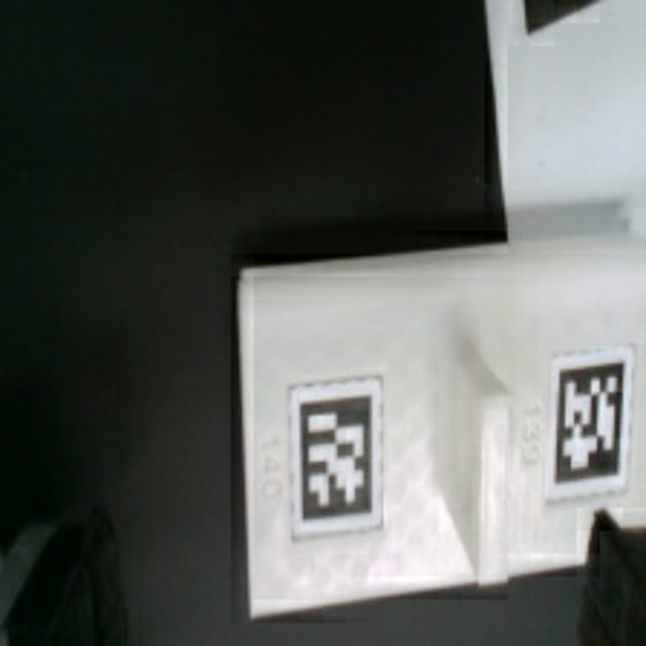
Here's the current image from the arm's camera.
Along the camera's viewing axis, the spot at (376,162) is 5.2 inches out.
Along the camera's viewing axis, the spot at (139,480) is 5.4 inches out.
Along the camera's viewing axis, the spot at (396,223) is 5.3 inches out.
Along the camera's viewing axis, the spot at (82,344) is 5.1 inches out.
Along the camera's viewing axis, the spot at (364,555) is 5.1 inches out.
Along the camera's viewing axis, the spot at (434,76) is 5.2 inches out.
